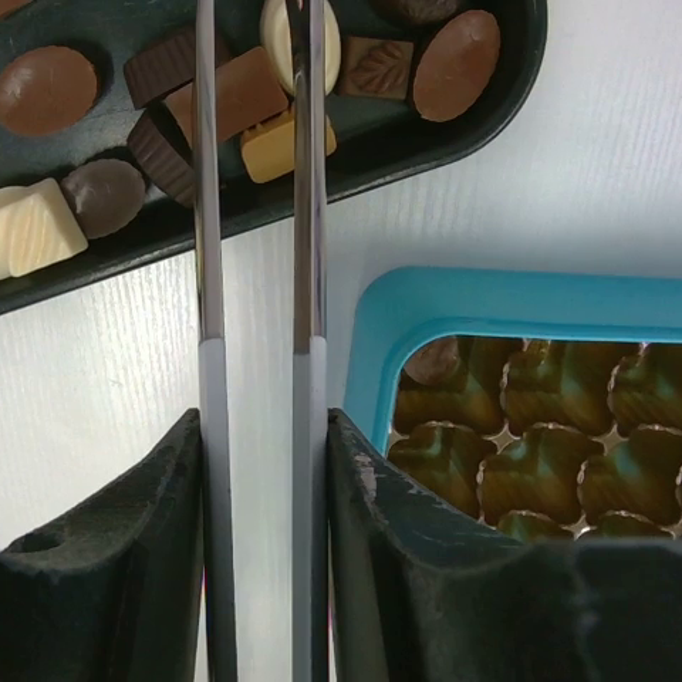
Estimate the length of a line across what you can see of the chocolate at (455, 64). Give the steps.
Actual size ≈ 2.4 cm
Edges: (426, 47), (486, 83)
Size in the image = √((486 − 426)² + (83 − 47)²) = 70 px
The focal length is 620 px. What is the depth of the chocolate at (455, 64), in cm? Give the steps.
Depth = focal length × actual size ÷ size in the image = 620 × 2.4 ÷ 70 = 21.3 cm
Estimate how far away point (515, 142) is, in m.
0.23
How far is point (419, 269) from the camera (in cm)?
24.5
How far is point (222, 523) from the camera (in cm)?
12.1
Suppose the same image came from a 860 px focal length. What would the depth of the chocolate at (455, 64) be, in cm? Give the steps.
Depth = focal length × actual size ÷ size in the image = 860 × 2.4 ÷ 70 = 29.5 cm
